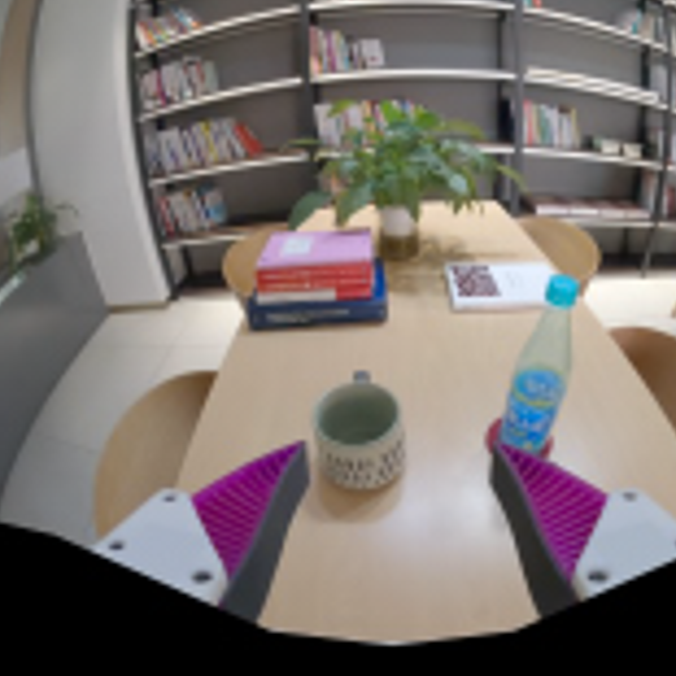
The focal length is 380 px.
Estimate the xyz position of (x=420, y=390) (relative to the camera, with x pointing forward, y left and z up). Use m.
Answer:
(0.538, -0.117, -0.077)

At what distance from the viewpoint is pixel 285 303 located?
0.678 metres

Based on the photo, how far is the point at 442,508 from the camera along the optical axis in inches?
15.09

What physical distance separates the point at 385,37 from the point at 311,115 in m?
0.645

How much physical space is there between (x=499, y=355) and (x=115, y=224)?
2383 millimetres

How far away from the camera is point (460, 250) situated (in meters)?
0.890

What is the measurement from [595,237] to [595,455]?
247.8 cm

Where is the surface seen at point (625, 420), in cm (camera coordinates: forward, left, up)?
(41.1, -39.3, -13.0)

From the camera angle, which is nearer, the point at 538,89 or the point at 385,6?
the point at 385,6

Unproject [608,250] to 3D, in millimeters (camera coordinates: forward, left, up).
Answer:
(2217, -1957, 605)

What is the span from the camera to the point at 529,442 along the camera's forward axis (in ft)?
1.270

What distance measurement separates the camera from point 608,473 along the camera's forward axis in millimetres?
360

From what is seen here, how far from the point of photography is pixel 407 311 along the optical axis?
27.61 inches

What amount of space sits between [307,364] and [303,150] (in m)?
1.773

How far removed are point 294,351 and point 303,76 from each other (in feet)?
5.290

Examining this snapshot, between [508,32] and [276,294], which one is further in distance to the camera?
[508,32]

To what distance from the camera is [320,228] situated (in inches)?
42.80

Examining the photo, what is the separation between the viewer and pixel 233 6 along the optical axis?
1.522 meters

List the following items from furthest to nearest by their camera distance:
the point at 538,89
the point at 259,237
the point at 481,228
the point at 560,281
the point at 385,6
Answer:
the point at 538,89, the point at 385,6, the point at 259,237, the point at 481,228, the point at 560,281

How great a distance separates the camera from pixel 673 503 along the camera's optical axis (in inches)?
11.27

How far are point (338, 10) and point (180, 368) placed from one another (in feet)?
6.814

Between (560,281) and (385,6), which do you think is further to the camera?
(385,6)

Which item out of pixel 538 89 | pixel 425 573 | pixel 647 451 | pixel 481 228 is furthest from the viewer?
pixel 538 89
